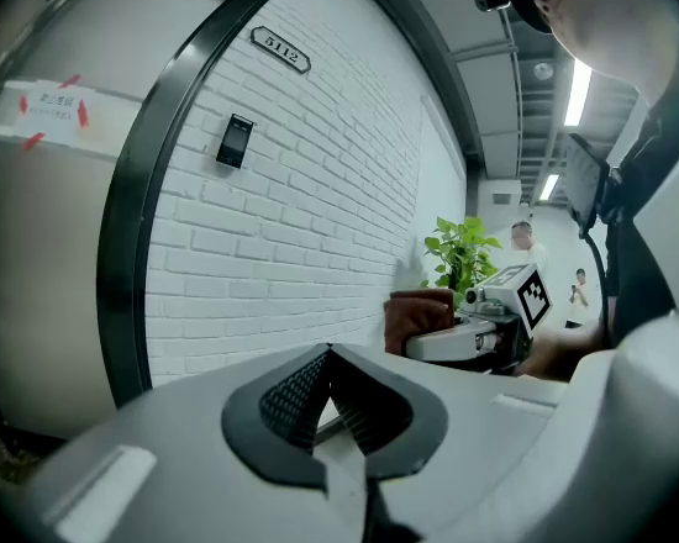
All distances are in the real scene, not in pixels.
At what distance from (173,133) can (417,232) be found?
149.5cm

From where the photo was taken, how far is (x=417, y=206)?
51.95 inches

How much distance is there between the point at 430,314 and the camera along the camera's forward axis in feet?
0.585

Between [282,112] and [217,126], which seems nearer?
[217,126]

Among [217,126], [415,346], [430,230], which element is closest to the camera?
[415,346]

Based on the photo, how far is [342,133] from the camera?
2.225 ft

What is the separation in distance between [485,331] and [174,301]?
626 millimetres

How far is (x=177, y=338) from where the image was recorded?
404 millimetres

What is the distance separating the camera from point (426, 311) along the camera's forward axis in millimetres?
178

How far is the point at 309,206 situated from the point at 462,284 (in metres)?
1.166

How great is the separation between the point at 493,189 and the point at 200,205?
4194 millimetres

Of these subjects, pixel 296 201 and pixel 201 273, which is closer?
pixel 201 273

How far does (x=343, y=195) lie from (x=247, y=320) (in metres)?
0.610

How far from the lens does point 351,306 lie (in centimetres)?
92.9

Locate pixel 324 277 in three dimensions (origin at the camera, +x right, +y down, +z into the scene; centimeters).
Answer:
(-6.3, 2.3, 76.0)

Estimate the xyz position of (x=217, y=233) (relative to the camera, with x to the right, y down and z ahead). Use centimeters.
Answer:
(-33.2, -9.9, 44.4)

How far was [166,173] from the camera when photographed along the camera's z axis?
312 mm

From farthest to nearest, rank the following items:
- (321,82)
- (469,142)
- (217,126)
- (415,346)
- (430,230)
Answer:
(469,142), (430,230), (321,82), (217,126), (415,346)

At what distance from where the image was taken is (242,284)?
52.5 cm

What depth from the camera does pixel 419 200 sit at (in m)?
1.320

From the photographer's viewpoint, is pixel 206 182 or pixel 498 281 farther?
pixel 206 182

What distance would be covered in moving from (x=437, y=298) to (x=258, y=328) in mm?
577

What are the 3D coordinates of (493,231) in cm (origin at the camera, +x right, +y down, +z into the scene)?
(285.7, -68.9, 287.3)
